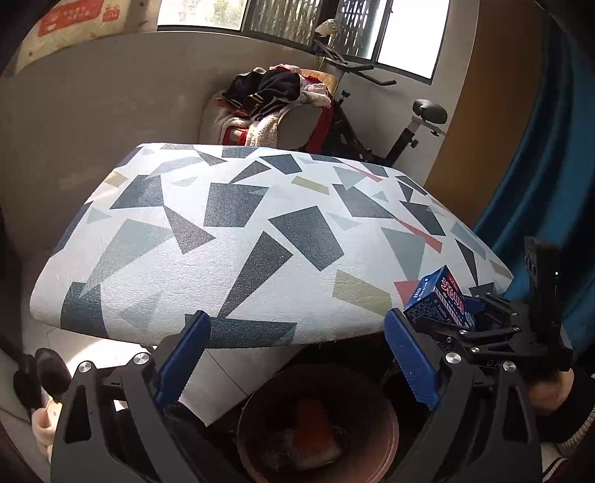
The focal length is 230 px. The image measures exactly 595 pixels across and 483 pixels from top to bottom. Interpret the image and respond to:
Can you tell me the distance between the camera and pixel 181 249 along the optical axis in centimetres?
28.5

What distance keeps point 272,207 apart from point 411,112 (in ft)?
4.394

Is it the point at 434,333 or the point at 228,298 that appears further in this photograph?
the point at 228,298

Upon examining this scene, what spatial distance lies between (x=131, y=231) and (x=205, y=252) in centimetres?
13.4

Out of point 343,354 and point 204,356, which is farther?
point 343,354

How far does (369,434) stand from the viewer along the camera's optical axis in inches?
12.40

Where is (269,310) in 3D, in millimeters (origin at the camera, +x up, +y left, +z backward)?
(-69, 29, -246)

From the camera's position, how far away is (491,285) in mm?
359

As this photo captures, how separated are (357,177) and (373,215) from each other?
19.9 cm

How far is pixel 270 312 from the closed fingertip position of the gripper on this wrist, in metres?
0.123

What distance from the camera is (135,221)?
30.1 centimetres

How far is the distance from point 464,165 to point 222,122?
1.124m

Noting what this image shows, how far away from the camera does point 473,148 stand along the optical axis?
0.612 meters

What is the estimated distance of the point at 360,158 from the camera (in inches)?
43.71

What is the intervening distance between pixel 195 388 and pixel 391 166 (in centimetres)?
139.3

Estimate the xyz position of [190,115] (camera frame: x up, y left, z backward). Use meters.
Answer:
(0.751, 0.597, -1.046)

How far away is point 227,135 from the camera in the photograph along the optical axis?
40.07 inches

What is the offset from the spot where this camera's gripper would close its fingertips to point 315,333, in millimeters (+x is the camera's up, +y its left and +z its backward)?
(-61, -22, -111)

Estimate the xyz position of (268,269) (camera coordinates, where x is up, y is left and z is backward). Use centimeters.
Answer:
(-2.9, 3.5, -29.0)

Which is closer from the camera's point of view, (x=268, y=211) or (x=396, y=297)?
(x=396, y=297)

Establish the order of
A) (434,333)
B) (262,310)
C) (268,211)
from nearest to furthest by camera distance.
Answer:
(434,333) < (262,310) < (268,211)

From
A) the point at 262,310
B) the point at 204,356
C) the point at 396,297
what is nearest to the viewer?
the point at 262,310

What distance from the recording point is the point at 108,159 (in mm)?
829

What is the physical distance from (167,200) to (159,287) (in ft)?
0.645

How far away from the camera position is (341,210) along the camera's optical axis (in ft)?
1.463

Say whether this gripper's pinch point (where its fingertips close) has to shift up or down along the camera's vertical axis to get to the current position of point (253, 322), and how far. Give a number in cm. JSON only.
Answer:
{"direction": "down", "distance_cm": 4.5}

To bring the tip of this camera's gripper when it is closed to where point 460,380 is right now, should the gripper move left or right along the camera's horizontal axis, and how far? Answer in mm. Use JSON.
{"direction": "right", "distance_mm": 58}
